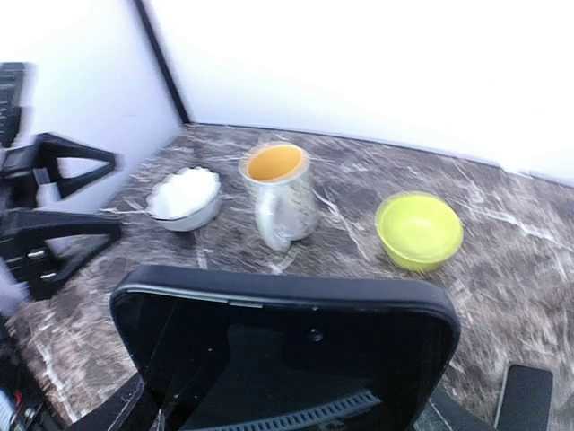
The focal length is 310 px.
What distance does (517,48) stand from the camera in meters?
0.343

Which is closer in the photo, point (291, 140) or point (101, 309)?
point (101, 309)

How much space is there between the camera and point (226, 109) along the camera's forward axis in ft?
2.532

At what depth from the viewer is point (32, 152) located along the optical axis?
188 mm

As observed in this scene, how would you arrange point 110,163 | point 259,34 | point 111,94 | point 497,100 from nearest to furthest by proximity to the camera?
point 110,163 < point 497,100 < point 259,34 < point 111,94

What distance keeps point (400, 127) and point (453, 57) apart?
0.185m

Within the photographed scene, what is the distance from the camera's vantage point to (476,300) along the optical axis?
12.96 inches

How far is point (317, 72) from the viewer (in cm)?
57.6

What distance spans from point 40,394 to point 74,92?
0.617 m

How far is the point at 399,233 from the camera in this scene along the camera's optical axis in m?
0.413

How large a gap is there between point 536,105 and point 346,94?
375 mm

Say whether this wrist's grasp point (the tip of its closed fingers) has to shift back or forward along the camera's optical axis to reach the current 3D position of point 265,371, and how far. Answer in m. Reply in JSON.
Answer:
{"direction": "back", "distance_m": 0.030}

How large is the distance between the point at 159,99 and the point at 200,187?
0.375 metres

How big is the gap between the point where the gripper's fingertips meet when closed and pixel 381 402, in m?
0.039

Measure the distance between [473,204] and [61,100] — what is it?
843 millimetres

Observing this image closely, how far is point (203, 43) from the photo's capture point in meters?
0.650

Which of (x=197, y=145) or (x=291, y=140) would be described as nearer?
(x=291, y=140)

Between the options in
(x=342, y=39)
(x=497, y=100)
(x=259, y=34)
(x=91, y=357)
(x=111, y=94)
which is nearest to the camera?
(x=91, y=357)

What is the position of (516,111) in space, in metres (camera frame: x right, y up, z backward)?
(0.424, 0.186, -0.414)

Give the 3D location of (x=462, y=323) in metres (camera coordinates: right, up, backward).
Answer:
(0.224, -0.131, -0.315)

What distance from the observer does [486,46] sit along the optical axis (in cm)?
37.2

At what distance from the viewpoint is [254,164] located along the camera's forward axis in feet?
1.418

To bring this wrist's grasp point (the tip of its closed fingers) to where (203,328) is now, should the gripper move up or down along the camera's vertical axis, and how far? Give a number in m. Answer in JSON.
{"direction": "up", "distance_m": 0.029}

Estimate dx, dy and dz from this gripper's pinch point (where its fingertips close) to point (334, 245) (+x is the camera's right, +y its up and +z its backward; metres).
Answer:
(0.081, 0.009, -0.347)

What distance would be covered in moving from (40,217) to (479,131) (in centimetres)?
64.2

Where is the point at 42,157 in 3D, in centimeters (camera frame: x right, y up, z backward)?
(-20.2, 5.0, -20.7)

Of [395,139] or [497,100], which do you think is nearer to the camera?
[497,100]
